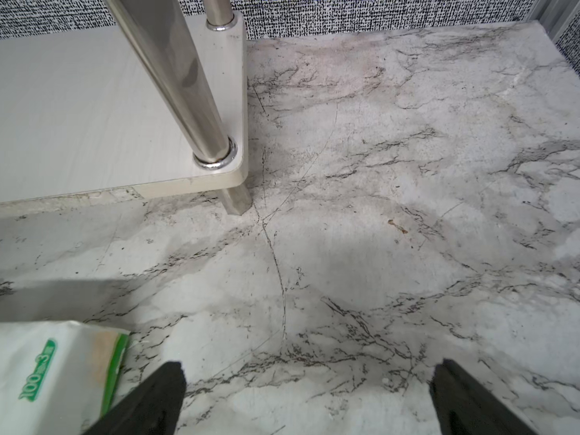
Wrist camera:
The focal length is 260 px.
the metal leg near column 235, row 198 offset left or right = Left 6.3 cm.
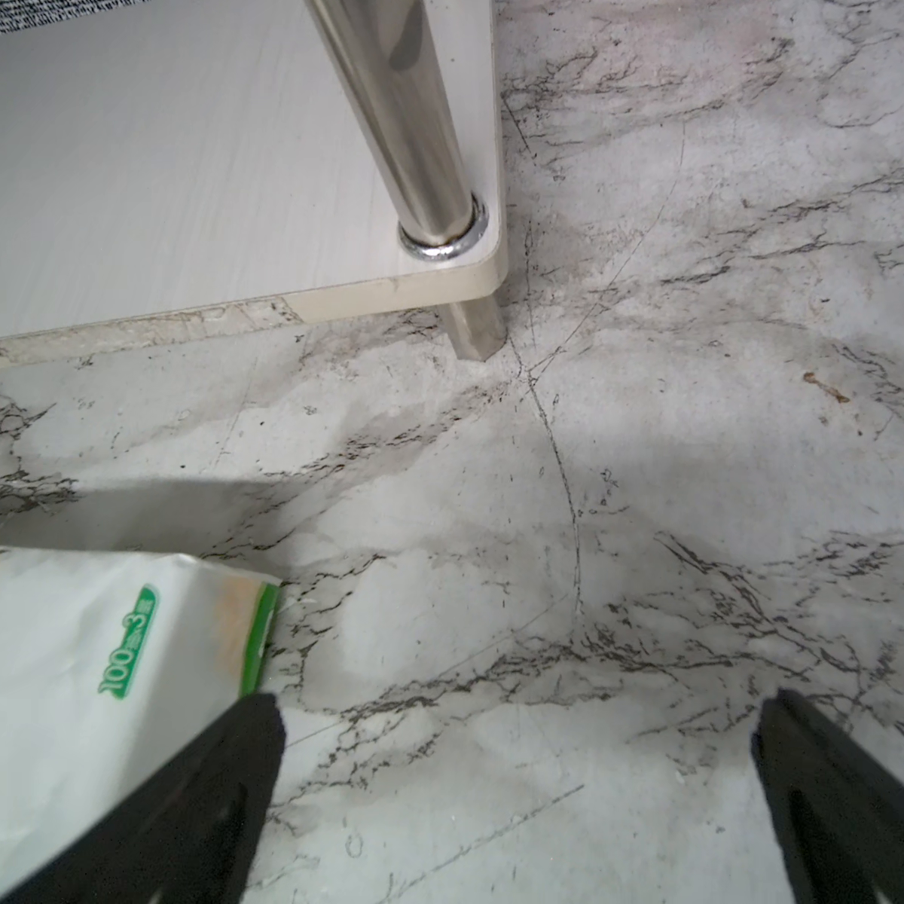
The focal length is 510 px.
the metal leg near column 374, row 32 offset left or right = Left 3.4 cm.
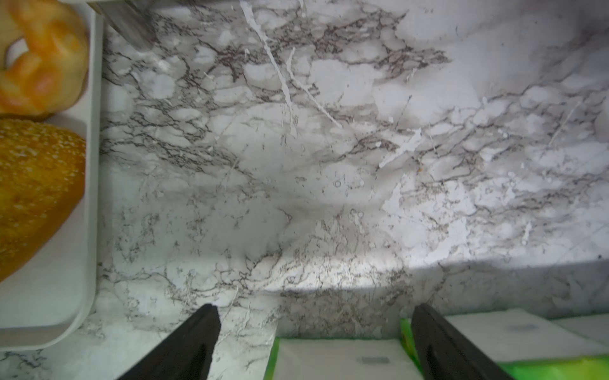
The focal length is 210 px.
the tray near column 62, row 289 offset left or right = Left 19.0 cm.
